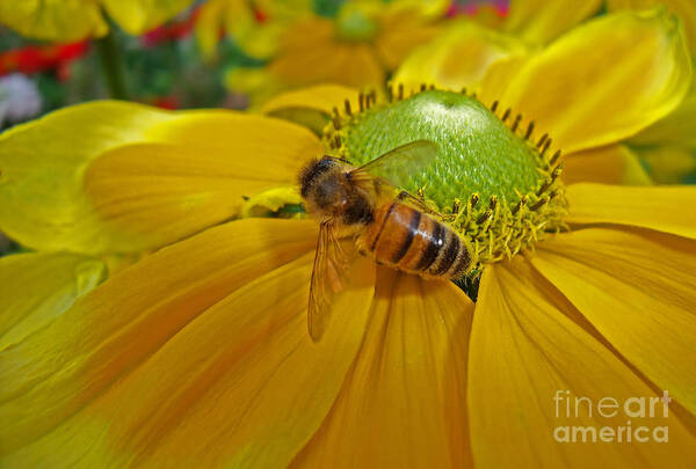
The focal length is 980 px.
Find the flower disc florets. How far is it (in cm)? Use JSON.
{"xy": [466, 165], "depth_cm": 6.8}
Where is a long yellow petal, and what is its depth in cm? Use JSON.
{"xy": [606, 79], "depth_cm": 7.8}
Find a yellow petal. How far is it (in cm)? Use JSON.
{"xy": [173, 192], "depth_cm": 7.0}
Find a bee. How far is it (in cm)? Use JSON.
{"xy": [376, 224], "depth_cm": 6.6}
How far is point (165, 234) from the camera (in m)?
0.069
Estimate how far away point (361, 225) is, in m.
0.067
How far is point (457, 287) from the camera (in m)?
0.065
